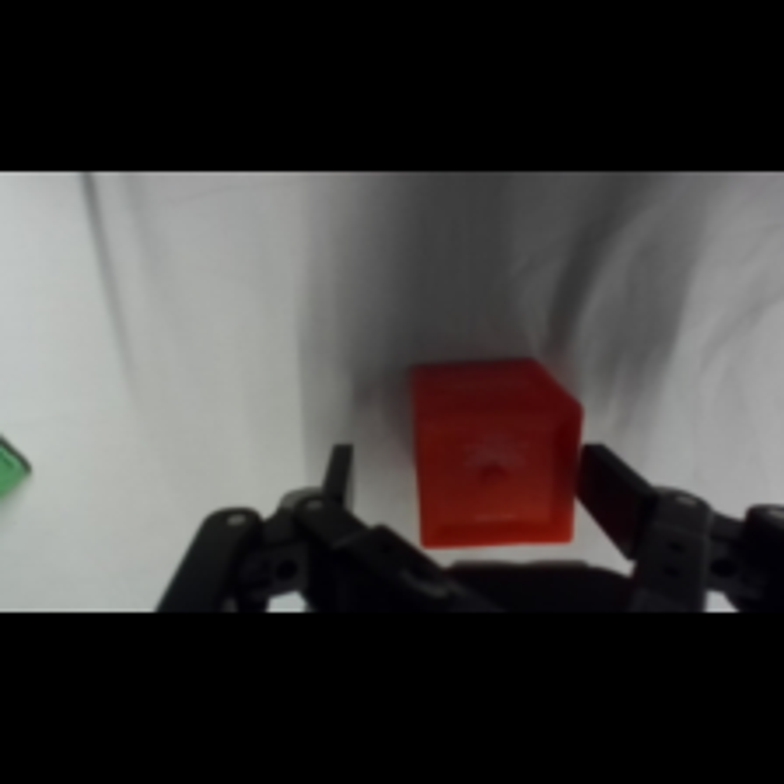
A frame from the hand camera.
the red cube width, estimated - 2.2 inches
